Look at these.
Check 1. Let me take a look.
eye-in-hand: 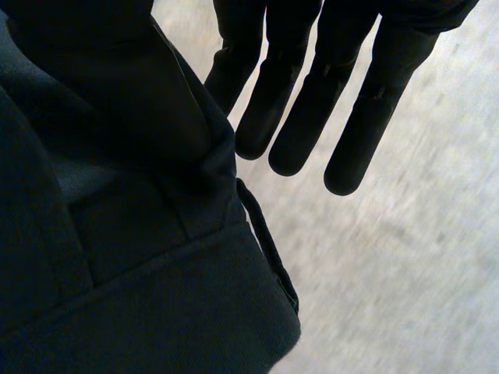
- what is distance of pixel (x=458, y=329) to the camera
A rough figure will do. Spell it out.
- forty-seven centimetres
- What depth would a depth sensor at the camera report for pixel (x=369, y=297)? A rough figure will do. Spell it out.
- forty-nine centimetres
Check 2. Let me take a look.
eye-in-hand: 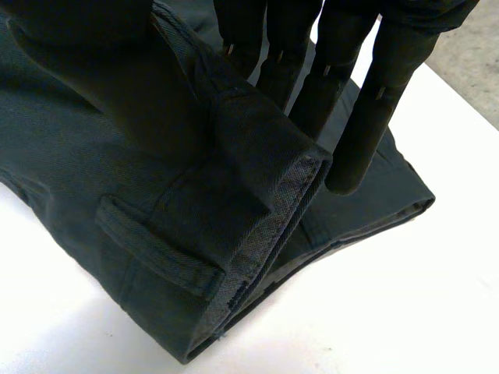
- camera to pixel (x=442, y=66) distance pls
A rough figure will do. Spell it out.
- fifty-nine centimetres
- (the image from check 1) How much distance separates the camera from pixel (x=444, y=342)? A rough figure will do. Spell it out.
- forty-eight centimetres
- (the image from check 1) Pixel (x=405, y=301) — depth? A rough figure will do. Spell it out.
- forty-eight centimetres
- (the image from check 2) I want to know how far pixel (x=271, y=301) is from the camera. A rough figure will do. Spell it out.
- twenty-three centimetres
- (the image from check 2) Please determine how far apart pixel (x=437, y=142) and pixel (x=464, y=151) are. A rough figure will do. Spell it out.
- five centimetres
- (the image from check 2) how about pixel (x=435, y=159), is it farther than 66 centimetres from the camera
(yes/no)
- no
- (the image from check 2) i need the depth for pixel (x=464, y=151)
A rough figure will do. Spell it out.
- forty-three centimetres
